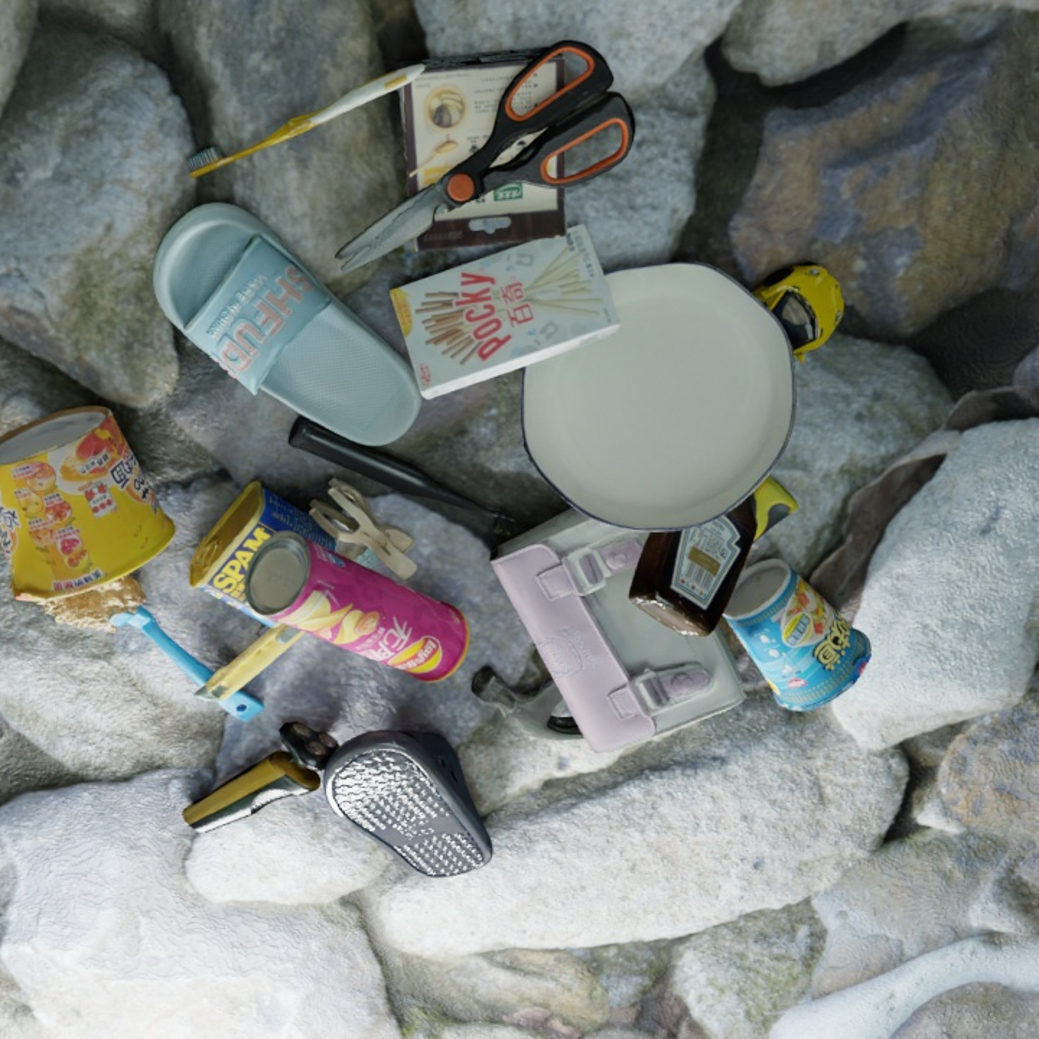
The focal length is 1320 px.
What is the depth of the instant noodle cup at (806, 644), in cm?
116.3
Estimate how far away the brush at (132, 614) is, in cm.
114.7
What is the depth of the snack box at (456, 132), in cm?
94.5
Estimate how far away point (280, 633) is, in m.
1.143
